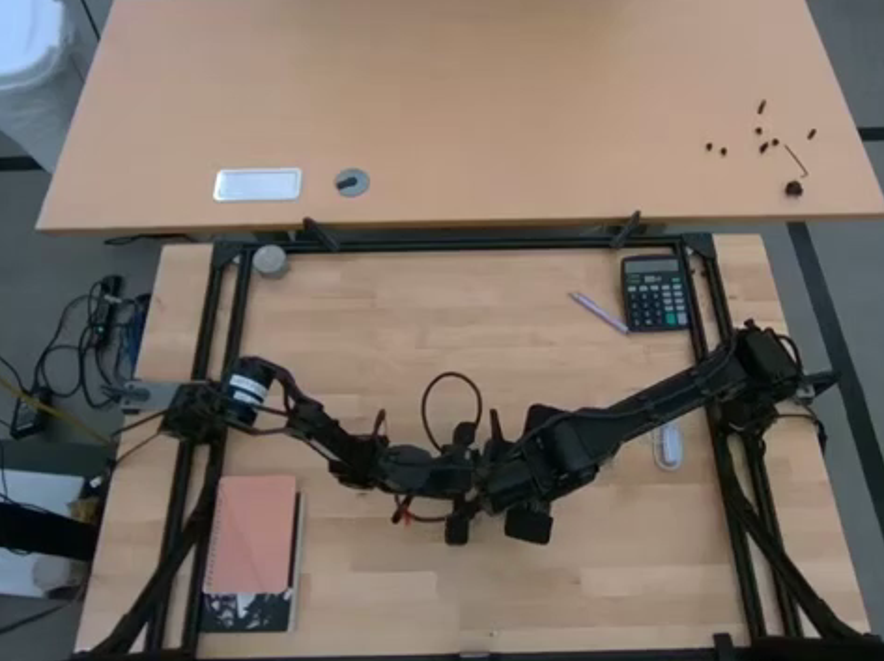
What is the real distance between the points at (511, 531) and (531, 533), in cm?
2.7
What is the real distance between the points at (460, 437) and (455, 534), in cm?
14.6
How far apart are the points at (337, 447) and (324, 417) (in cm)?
6.6
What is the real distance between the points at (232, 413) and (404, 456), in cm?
24.6
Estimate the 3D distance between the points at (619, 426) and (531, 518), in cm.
21.7
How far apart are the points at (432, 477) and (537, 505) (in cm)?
17.7
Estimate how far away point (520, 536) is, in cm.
78.5
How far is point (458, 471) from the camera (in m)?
0.861
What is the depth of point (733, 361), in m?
0.642
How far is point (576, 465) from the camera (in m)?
0.643
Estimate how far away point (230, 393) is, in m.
0.699
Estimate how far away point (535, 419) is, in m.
0.842
